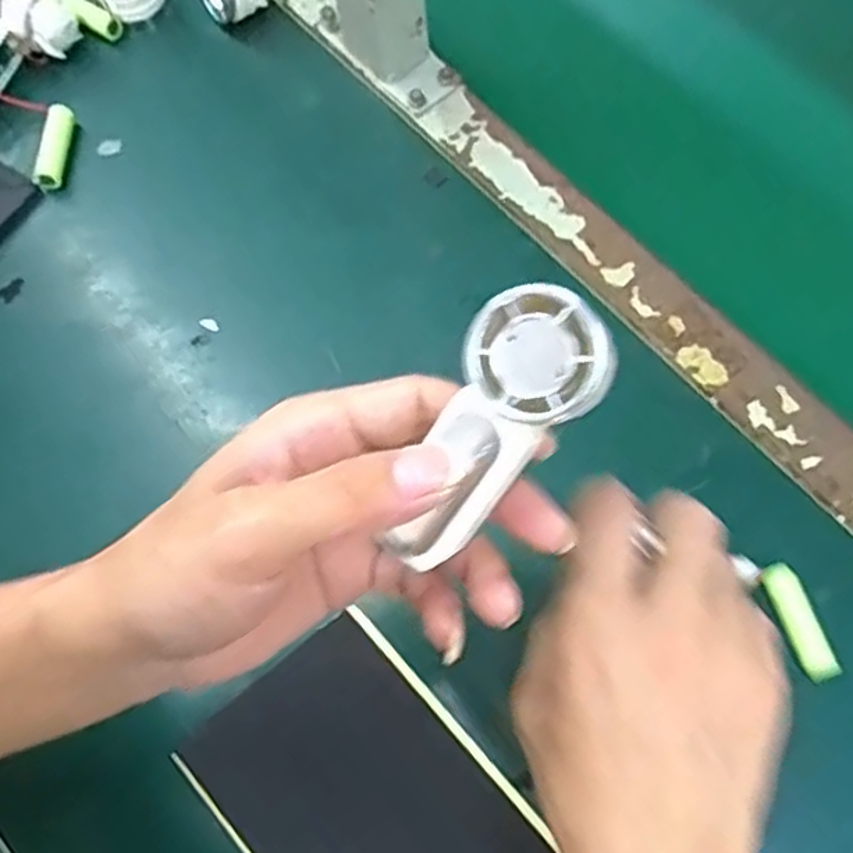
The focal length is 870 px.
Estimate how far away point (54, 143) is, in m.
0.525
